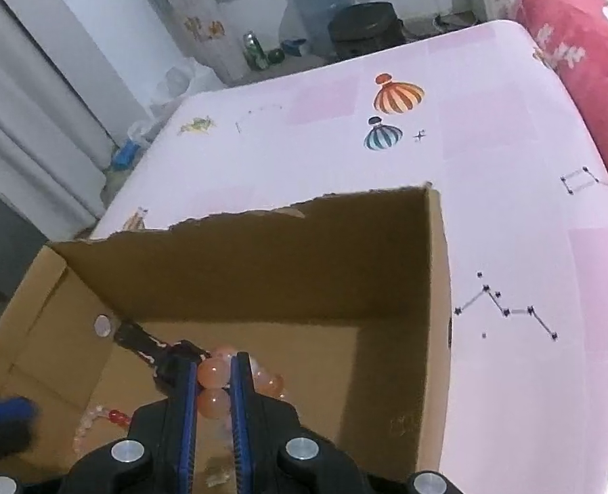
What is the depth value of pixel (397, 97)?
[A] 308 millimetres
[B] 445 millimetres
[B] 445 millimetres

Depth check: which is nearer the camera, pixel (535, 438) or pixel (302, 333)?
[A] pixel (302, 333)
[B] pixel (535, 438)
[B] pixel (535, 438)

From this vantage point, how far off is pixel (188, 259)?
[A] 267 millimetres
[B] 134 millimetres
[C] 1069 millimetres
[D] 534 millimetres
[A] 267 millimetres

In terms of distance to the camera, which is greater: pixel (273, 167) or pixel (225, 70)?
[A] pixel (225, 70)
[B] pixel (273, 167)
[A] pixel (225, 70)

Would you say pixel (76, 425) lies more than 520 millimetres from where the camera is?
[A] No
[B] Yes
[A] No

